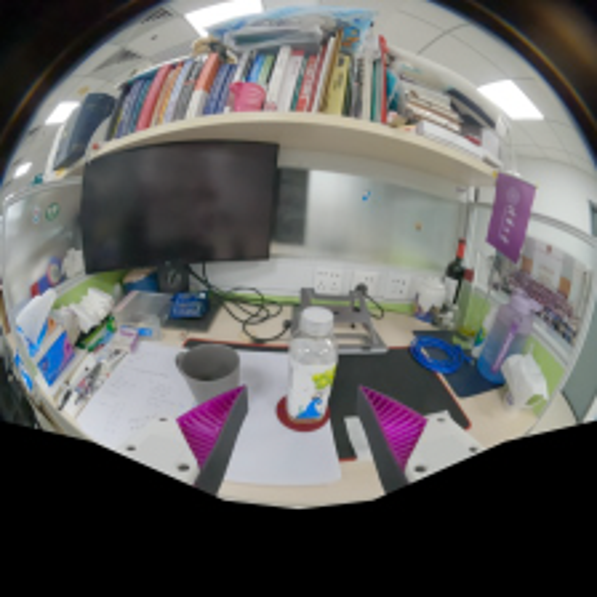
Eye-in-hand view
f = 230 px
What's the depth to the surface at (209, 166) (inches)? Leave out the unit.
18.3

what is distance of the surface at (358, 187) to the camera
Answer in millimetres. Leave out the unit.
610

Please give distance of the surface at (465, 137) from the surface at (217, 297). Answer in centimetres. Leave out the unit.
85.9

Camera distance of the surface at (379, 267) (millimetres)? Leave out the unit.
688

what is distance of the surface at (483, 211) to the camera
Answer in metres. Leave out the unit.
0.532

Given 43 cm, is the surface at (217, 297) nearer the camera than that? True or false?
False.

